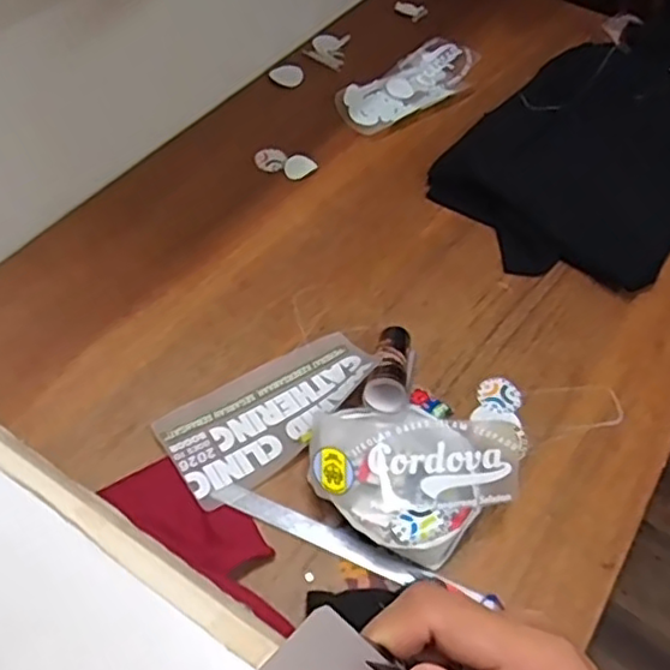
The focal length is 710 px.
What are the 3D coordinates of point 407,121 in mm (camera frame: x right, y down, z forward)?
(132, -386, 1287)

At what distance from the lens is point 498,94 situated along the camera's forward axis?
1314 mm

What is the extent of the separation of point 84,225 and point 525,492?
0.75 meters

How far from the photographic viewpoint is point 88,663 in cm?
54.9

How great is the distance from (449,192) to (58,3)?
2.133 feet

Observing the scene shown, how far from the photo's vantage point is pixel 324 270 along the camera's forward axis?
1.03 meters

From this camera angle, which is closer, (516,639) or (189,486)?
(516,639)

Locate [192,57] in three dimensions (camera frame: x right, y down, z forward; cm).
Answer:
(-25.6, -50.0, 127.7)

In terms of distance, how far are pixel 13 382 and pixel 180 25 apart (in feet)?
2.30

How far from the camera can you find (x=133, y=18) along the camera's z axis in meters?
1.16

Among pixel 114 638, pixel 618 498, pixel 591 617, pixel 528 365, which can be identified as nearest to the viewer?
pixel 114 638

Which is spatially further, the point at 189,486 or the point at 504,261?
the point at 504,261

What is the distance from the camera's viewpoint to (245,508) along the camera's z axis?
31.85 inches

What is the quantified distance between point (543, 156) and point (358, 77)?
1.303 ft

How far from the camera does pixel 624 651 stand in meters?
1.50

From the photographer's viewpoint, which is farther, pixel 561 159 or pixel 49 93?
pixel 561 159

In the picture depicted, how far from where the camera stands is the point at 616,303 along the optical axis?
3.399 ft

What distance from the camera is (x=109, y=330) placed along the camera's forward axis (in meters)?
0.97

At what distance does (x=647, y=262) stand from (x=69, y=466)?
85.5cm

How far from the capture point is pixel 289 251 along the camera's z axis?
41.43 inches

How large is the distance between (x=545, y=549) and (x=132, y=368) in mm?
554

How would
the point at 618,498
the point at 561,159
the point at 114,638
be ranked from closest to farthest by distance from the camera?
1. the point at 114,638
2. the point at 618,498
3. the point at 561,159

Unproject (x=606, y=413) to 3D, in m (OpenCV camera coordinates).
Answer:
(0.350, 0.101, 0.913)
